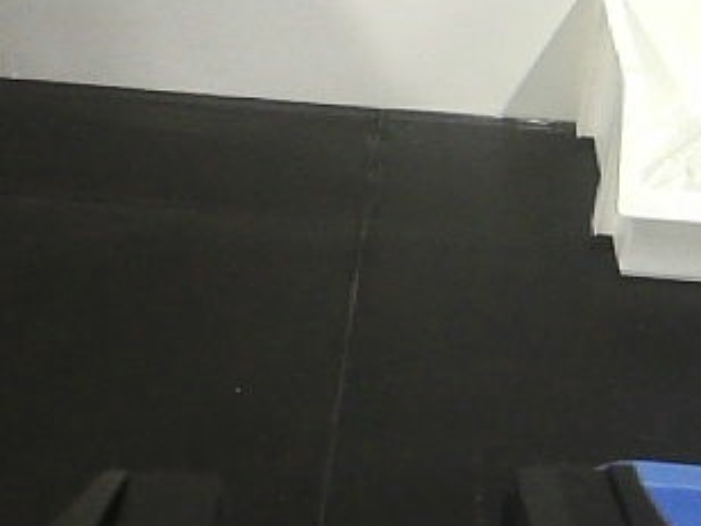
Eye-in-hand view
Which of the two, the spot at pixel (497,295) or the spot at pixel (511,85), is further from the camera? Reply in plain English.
Of the spot at pixel (497,295) and the spot at pixel (511,85), the one with the larger depth is the spot at pixel (511,85).
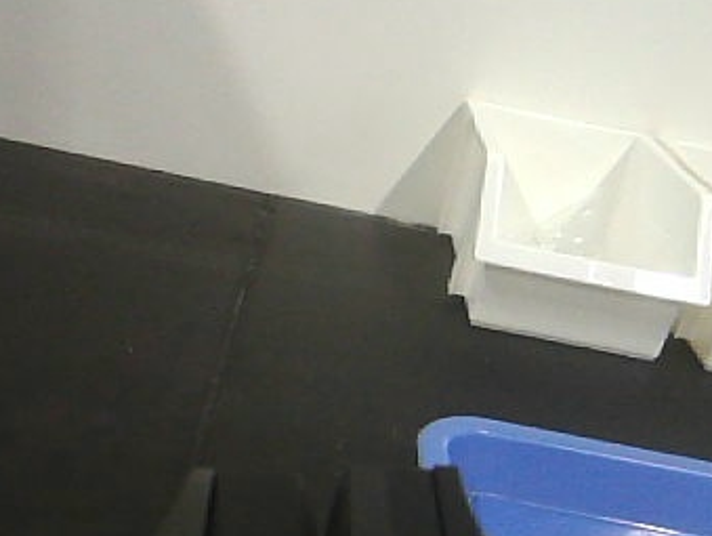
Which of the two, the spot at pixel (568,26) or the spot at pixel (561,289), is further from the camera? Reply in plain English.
Of the spot at pixel (568,26) and the spot at pixel (561,289), the one with the larger depth is the spot at pixel (568,26).
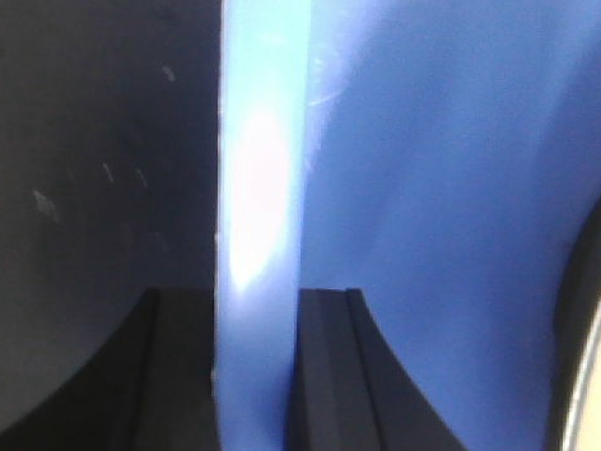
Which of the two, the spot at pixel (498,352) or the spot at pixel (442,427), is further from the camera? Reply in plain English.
Of the spot at pixel (498,352) and the spot at pixel (442,427), the one with the larger depth is the spot at pixel (498,352).
